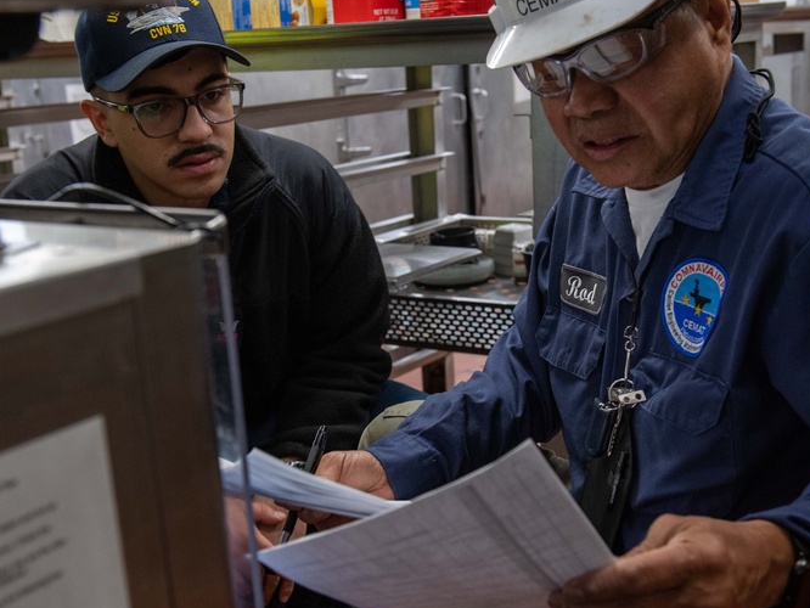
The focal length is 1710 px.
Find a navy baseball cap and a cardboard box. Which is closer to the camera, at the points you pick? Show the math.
Navy baseball cap: pixel (145, 35), depth ≈ 207.6 cm
Cardboard box: pixel (269, 7), depth ≈ 251.3 cm
Compare the depths: 207.6 < 251.3
Closer to the camera: navy baseball cap
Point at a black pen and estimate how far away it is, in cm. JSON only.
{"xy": [308, 468], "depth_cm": 162.6}
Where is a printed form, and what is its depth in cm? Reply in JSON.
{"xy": [448, 546], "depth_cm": 125.1}
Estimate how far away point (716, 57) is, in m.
1.636
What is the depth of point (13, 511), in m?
1.056
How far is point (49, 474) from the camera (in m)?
1.063
